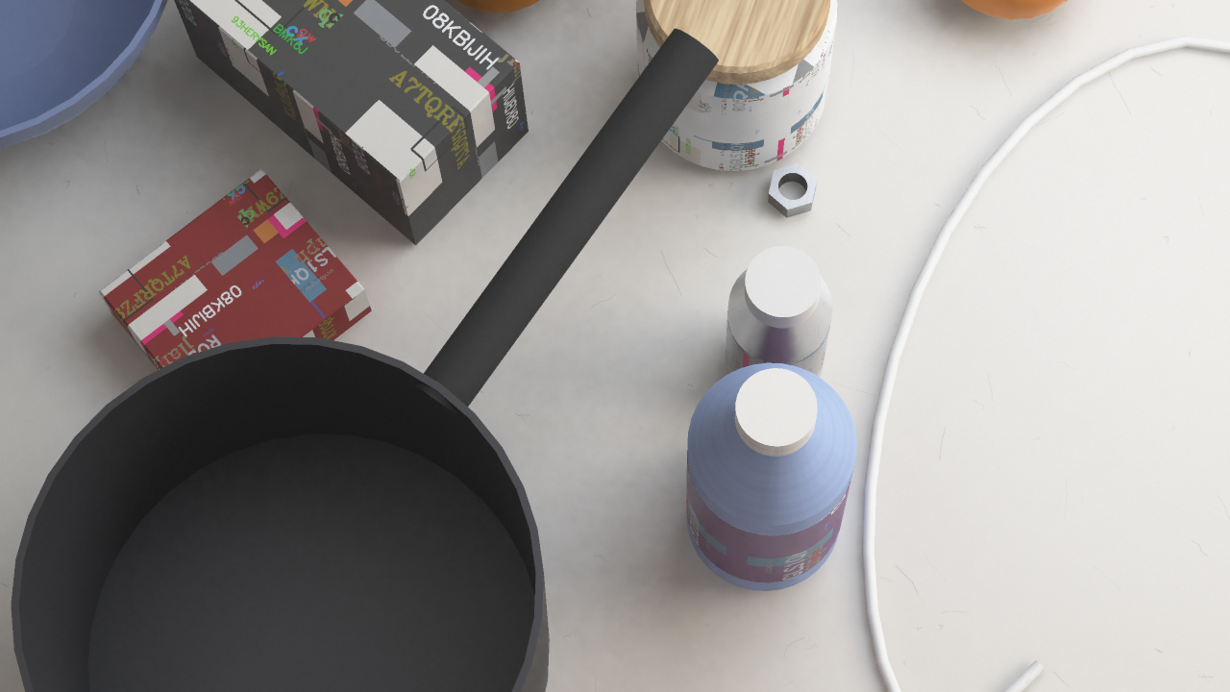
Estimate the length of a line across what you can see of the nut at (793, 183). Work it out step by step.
Real size ≈ 2.5 cm
Edge pixels: (786, 217), (798, 164)
Size in pixels = sqrt((798 - 786)^2 + (217 - 164)^2) = 54 px
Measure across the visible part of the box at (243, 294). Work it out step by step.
Real size ≈ 8.8 cm
Edge pixels: (153, 363), (319, 237)
Size in pixels = sqrt((319 - 153)^2 + (363 - 237)^2) = 208 px
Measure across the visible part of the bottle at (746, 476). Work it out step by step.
Real size ≈ 6.2 cm
Edge pixels: (687, 475), (851, 479)
Size in pixels = sqrt((851 - 687)^2 + (479 - 475)^2) = 164 px
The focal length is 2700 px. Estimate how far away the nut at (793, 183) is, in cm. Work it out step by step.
Distance from the camera = focal length * real size / size in pixels = 2700 * 2.5 / 54 = 125.0 cm
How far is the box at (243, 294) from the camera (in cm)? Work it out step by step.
Distance from the camera = focal length * real size / size in pixels = 2700 * 8.8 / 208 = 114.2 cm
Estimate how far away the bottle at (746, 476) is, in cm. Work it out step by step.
Distance from the camera = focal length * real size / size in pixels = 2700 * 6.2 / 164 = 102.1 cm
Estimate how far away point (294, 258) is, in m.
1.14
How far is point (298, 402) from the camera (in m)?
1.11
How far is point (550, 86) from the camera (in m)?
1.20
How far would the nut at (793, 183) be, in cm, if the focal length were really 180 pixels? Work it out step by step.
Distance from the camera = focal length * real size / size in pixels = 180 * 2.5 / 54 = 8.3 cm
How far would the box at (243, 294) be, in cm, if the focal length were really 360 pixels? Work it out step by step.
Distance from the camera = focal length * real size / size in pixels = 360 * 8.8 / 208 = 15.2 cm
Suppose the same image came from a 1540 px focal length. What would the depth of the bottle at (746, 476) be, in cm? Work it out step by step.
Distance from the camera = focal length * real size / size in pixels = 1540 * 6.2 / 164 = 58.2 cm
